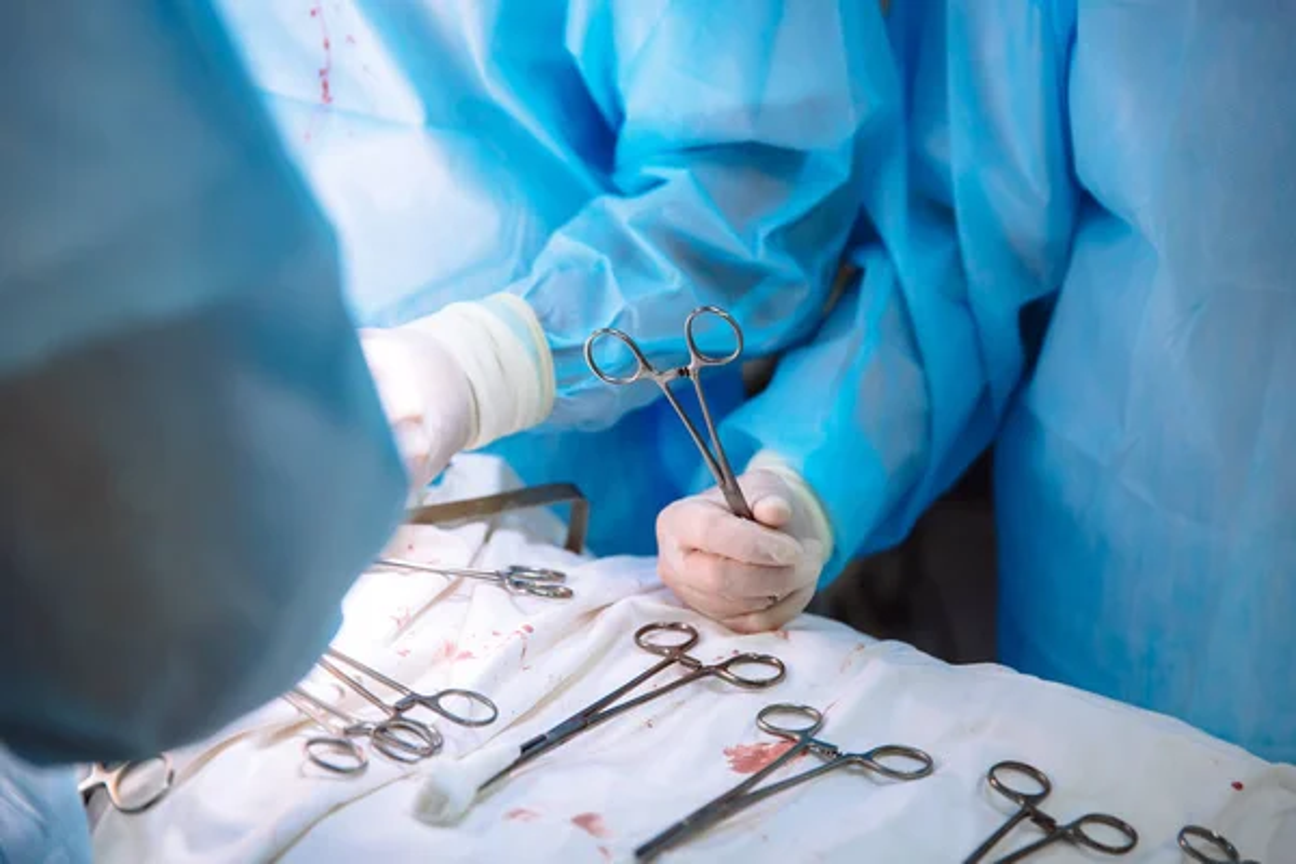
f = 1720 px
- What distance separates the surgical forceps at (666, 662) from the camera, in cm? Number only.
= 99.9
